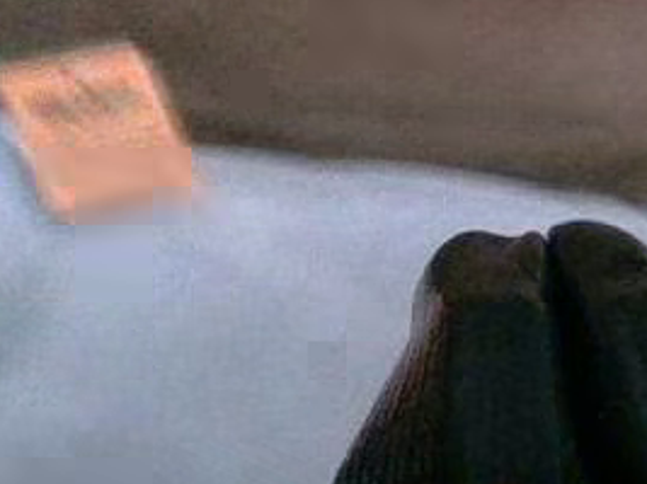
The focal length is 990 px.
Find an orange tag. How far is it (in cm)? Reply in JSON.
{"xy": [100, 131], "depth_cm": 27.7}
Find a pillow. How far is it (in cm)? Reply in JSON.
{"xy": [115, 405], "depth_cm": 27.1}
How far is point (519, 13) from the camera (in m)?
0.345
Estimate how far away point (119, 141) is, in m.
0.275
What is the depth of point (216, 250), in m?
0.273
